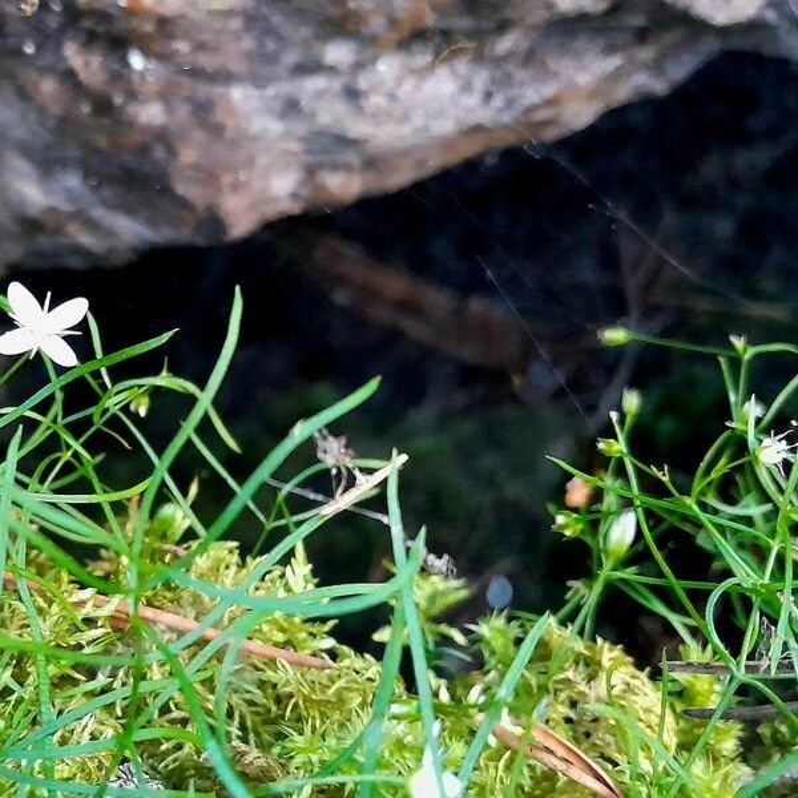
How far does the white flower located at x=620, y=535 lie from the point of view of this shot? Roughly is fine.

The depth of the white flower located at x=620, y=535 is 138 mm.

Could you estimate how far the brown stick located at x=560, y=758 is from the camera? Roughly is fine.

The depth of the brown stick located at x=560, y=758 is 124 mm.

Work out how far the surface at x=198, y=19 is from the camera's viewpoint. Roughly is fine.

The surface at x=198, y=19 appears at a camera distance of 143 mm.

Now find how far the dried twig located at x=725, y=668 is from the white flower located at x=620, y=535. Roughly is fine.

The distance separating the white flower located at x=620, y=535 and the dried twig located at x=725, y=668 is roughly 18 mm.

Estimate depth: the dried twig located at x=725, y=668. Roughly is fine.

Judging by eye, the dried twig located at x=725, y=668 is 132 mm from the camera.

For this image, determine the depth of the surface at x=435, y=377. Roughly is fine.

From the viewpoint of this photo, the surface at x=435, y=377 is 168 mm away.

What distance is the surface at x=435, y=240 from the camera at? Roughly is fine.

The camera is separated from the surface at x=435, y=240 by 167 mm.

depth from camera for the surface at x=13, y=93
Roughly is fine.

The distance from the camera to the surface at x=13, y=93 is 146 mm.

